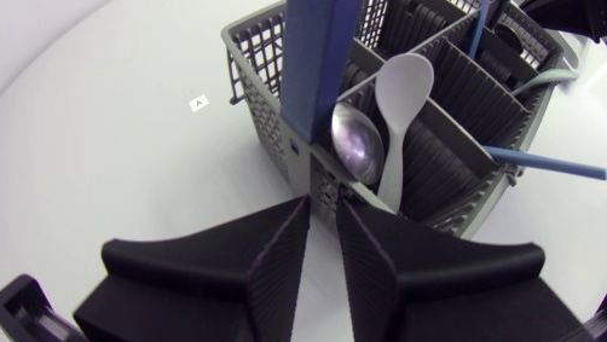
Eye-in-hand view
Q: How far is the surface at (224, 100) from where the picture was taken?
(1) 112.8 cm (2) 53.1 cm (3) 25.0 cm
A: (3)
Q: Depth to the surface at (253, 144), please.
(1) 23.2 cm (2) 15.7 cm
A: (1)
Q: What's the range from the camera to the surface at (290, 128)?
(1) 50.8 cm (2) 24.0 cm (3) 11.4 cm
A: (3)
Q: Compute the norm of the vector from the surface at (224, 100) to the surface at (313, 91).
(1) 19.0 cm (2) 41.8 cm
A: (1)
Q: Any idea how far the surface at (290, 128) is from the surface at (524, 322)?
(1) 10.4 cm (2) 21.8 cm (3) 46.0 cm (4) 96.9 cm
A: (1)
Q: How far from the surface at (253, 144) is the surface at (171, 94)?
(1) 11.2 cm (2) 17.8 cm
A: (1)
